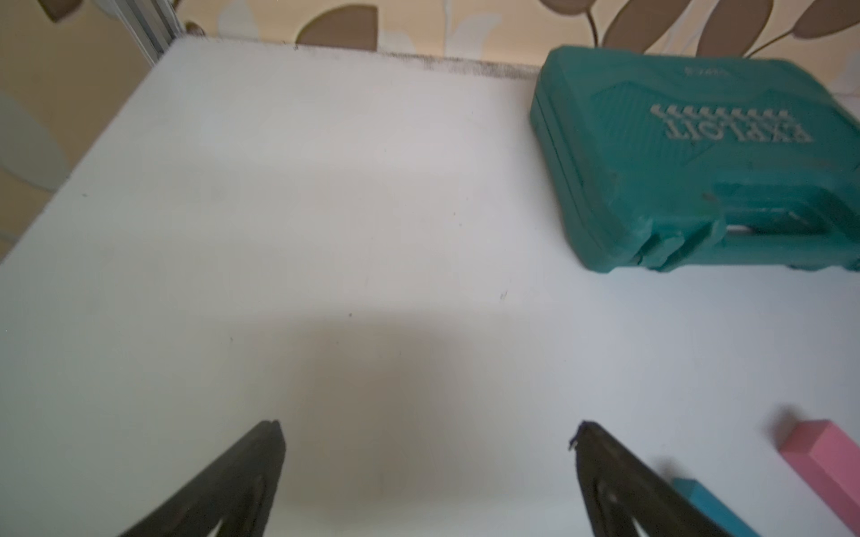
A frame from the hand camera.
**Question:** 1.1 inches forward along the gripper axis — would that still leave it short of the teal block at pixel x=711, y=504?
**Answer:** No

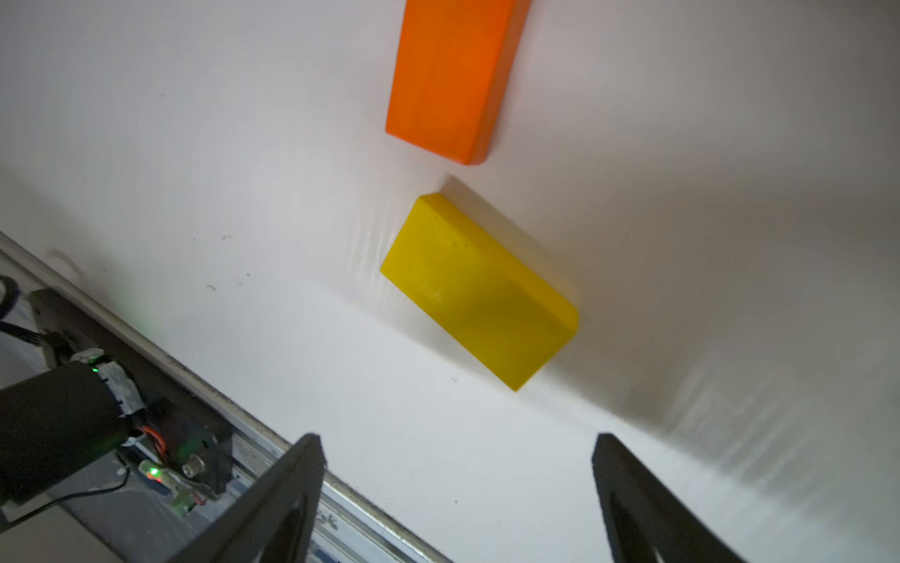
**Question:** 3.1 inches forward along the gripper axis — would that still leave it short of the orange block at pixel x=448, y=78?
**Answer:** No

